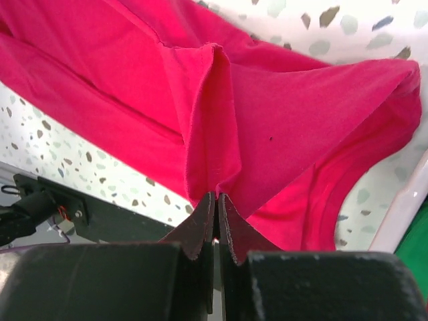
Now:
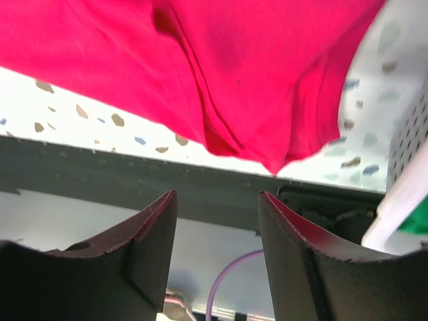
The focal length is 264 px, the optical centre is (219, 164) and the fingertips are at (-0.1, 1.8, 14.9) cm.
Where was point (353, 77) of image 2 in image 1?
[344, 214]
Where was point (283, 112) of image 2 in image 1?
[295, 229]
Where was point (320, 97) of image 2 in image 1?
[322, 224]
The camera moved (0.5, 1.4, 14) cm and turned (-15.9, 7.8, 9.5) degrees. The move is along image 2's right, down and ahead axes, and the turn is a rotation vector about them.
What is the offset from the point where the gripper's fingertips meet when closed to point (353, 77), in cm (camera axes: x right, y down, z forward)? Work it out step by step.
Same point in image 1: (344, 214)
Lens distortion: small
With the camera's turn undone = (344, 214) rotated by (15.9, -7.8, -9.5) degrees = (302, 122)
Parallax in x = 302 − 353 = -51 px
Pixels from centre = 302 − 219 = 83 px
Depth = (focal length × move right − pixels from centre × move ahead) ÷ parallax = (264 × 0.5 − 83 × 14) ÷ (-51) = (132 − 1162) ÷ (-51) = -1030 ÷ (-51) = 20.2 cm
Right of the camera ≈ 10.4 cm
Down from the camera ≈ -6.8 cm
From the fingertips = (right, down, depth) − fingertips = (10.4, -6.8, 20.2) − (-0.1, 1.8, 14.9) = (10.5, -8.6, 5.3) cm
If I closed now, would that point be between the fingertips? no
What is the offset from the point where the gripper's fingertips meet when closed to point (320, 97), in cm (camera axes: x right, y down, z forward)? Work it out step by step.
Same point in image 1: (322, 224)
Lens distortion: small
With the camera's turn undone = (322, 224) rotated by (15.9, -7.8, -9.5) degrees = (283, 135)
Parallax in y = 135 − 97 = 38 px
Pixels from centre = 135 − 164 = -29 px
Depth = (focal length × move down − pixels from centre × move ahead) ÷ parallax = (264 × 1.4 − (-29) × 14) ÷ 38 = (369.6 − (-406)) ÷ 38 = 775.6 ÷ 38 = 20.4 cm
Right of the camera = (x − centre x) × depth ÷ focal length = (320 − 219) × 20.4 ÷ 264 = 7.8 cm
Down from the camera = (y − centre y) × depth ÷ focal length = (97 − 164) × 20.4 ÷ 264 = -5.2 cm
From the fingertips = (right, down, depth) − fingertips = (7.8, -5.2, 20.4) − (-0.1, 1.8, 14.9) = (7.9, -7.0, 5.5) cm
If I closed now, would that point be between the fingertips? no
